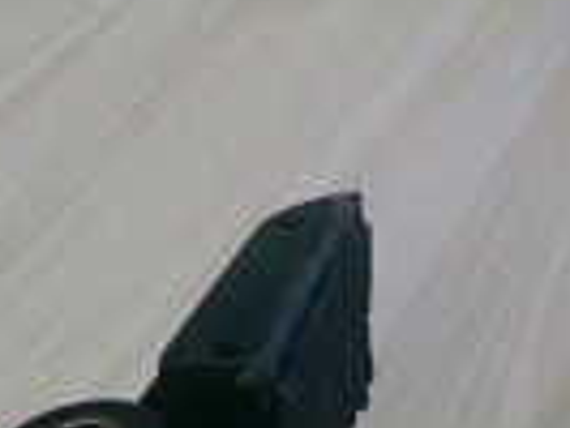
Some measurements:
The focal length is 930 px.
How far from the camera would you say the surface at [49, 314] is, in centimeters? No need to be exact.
Estimated at 22 cm.
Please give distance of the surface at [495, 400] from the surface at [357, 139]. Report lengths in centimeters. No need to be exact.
It's about 8 cm.
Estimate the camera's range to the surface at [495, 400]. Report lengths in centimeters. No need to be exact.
Somewhere near 19 cm.
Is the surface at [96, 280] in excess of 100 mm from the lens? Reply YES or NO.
YES
